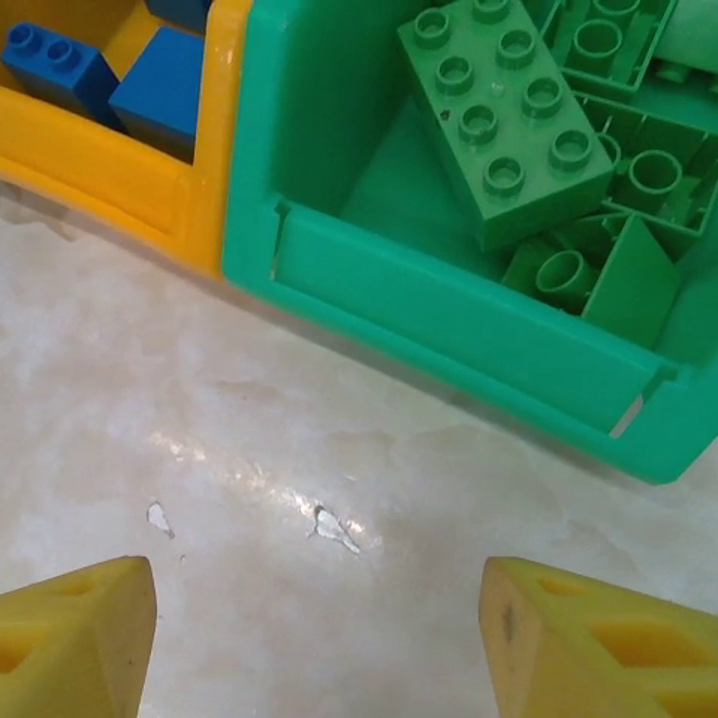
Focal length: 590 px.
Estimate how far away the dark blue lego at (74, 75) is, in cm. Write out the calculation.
Physical span ≈ 3.5 cm
Edge pixels: (6, 48), (112, 91)
Span in the image = √((112 − 6)² + (91 − 48)²) = 114 px
Depth = focal length × physical span ÷ span in the image = 590 × 3.5 ÷ 114 = 18.1 cm
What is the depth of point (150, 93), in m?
0.178
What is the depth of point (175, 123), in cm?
17.3
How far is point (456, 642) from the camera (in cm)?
15.3
